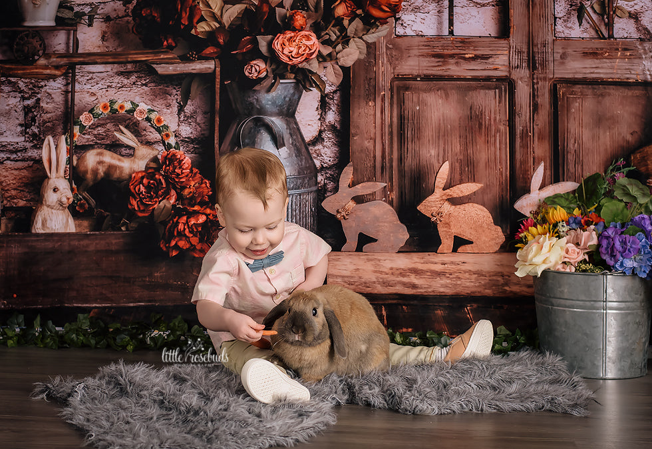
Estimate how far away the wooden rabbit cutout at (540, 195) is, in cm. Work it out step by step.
Edges: (543, 161), (514, 208)
Physical span ~ 24.5 cm
Span in pixels = sqrt((543 - 514)**2 + (208 - 161)**2) = 55 px
Focal length ~ 550 px
Depth = focal length * physical span / span in pixels = 550 * 24.5 / 55 = 245.0 cm
